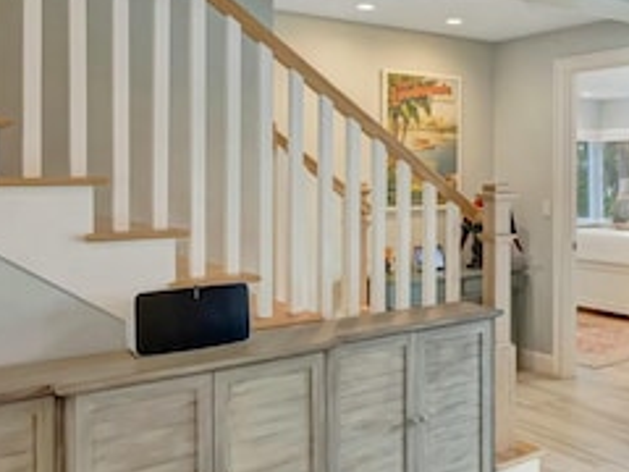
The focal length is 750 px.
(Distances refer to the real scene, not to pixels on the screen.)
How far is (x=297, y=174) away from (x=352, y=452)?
3.20 ft

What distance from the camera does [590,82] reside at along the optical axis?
285 inches

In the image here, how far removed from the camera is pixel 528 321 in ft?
16.9

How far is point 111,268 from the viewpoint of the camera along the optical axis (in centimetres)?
242

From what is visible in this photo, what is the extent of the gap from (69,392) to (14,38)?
164 cm

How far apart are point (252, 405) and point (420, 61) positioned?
3.37m

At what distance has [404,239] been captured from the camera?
2.88 m

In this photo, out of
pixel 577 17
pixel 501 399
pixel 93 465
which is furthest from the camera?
pixel 577 17

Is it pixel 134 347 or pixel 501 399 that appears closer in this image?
pixel 134 347

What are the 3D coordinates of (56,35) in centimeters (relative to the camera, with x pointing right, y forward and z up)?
(-96, 322, 79)

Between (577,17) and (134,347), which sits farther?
(577,17)

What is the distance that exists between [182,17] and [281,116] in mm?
775

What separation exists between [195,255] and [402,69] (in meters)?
2.87

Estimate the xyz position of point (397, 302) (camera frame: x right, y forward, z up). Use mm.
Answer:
(346, 2966, -263)

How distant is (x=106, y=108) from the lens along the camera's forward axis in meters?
3.24

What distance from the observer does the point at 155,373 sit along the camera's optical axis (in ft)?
7.23

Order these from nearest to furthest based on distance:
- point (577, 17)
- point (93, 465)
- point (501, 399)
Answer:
1. point (93, 465)
2. point (501, 399)
3. point (577, 17)

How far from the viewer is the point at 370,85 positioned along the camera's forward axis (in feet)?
16.4

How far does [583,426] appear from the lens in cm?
390

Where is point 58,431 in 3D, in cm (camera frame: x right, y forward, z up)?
(-62, 215, -50)

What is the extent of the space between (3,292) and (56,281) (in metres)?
0.13

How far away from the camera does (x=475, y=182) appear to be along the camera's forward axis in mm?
5413
